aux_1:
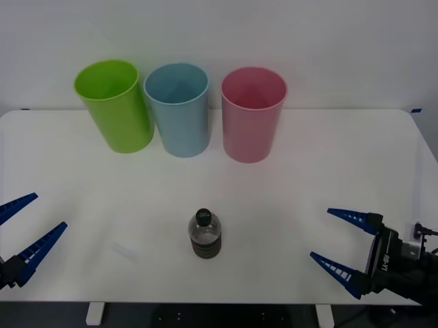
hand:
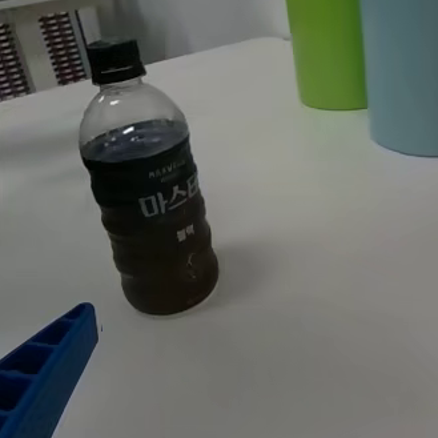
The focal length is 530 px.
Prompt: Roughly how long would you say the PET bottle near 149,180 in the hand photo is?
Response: Roughly 7.1 in

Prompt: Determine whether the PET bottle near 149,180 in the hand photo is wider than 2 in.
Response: Yes

